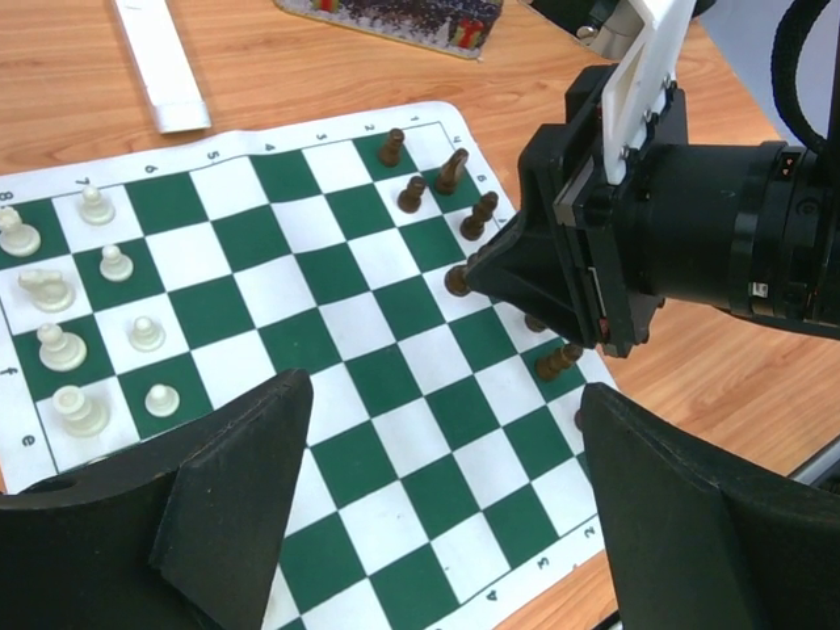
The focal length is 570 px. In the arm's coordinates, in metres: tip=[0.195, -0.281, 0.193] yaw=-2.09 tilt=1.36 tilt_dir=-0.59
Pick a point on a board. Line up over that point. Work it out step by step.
Board: at (288, 278)
Going straight down, the gripper lands at: (333, 499)
Offset right in the image ≈ -0.041 m
Offset up in the image ≈ 0.125 m
Image right, in the arm's axes = (cos(yaw), sin(yaw)) = (cos(-2.09), sin(-2.09)) = (-0.496, -0.868)
Image up, in the arm's axes = (-sin(yaw), cos(yaw)) = (0.868, -0.496)
Move = offset right × image right + offset up × image up = -0.041 × (-0.496, -0.868) + 0.125 × (0.868, -0.496) = (0.129, -0.026) m
New position = tip + move = (0.195, -0.281) + (0.129, -0.026) = (0.324, -0.307) m
Distance to move = √(0.129² + (-0.026)²) = 0.132 m
Lined up to begin with (within 0.02 m)? 0.132 ≥ 0.02, so no
